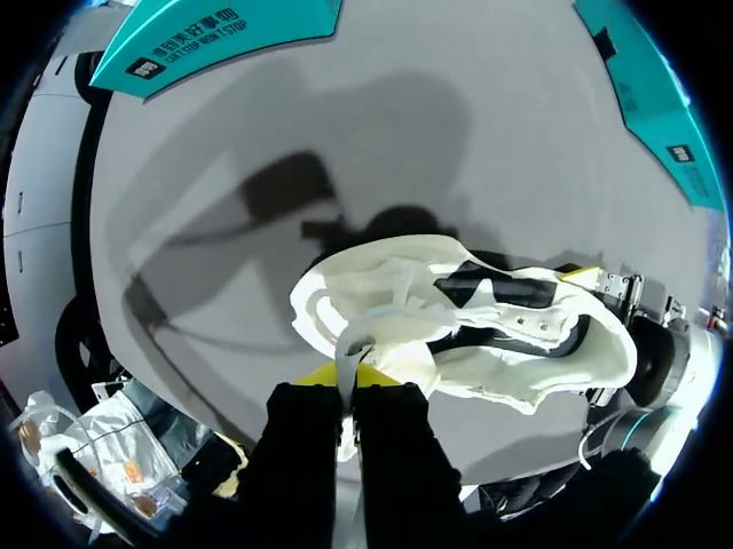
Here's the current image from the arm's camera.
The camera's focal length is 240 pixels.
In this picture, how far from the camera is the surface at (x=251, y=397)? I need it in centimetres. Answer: 28.4cm
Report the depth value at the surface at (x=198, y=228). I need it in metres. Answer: 0.241m
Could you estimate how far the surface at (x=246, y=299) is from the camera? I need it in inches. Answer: 9.7in
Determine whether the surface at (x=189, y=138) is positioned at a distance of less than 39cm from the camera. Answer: Yes
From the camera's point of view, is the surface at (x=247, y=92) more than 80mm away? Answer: Yes
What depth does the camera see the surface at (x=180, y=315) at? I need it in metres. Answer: 0.277m
